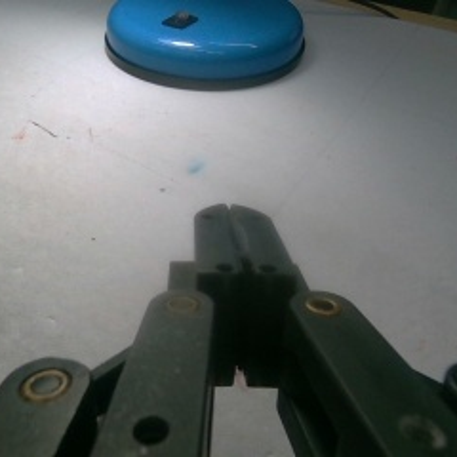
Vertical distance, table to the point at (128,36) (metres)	0.020
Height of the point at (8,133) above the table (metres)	0.000
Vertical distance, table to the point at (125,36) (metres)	0.019
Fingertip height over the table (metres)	0.040
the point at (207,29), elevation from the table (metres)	0.025
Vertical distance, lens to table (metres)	0.125
